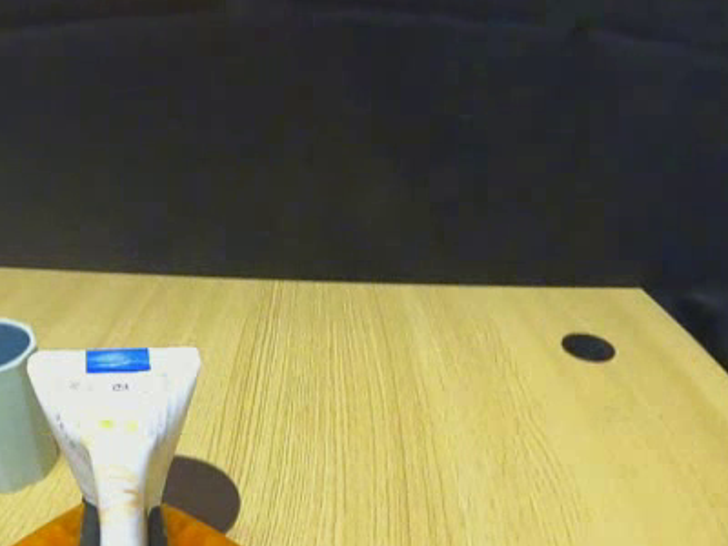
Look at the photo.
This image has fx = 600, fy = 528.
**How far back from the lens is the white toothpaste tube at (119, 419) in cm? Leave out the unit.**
13.6

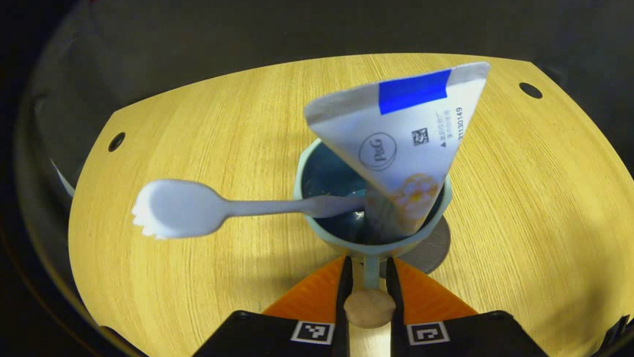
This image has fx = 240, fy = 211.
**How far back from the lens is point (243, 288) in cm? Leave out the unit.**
23.4

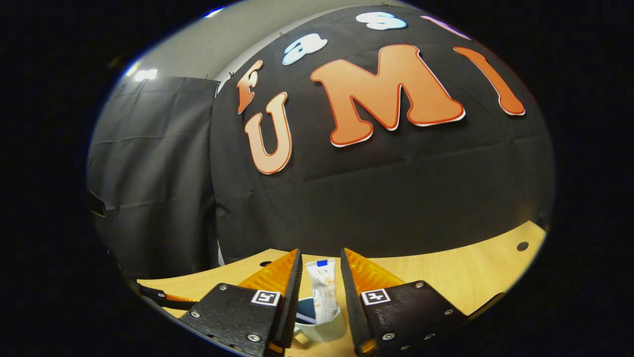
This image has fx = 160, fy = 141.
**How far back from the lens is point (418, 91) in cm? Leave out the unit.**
25.1

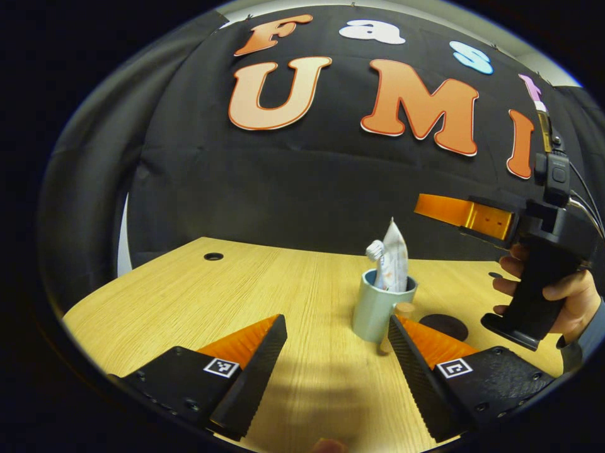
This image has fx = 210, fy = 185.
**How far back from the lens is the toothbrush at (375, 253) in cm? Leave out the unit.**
22.9

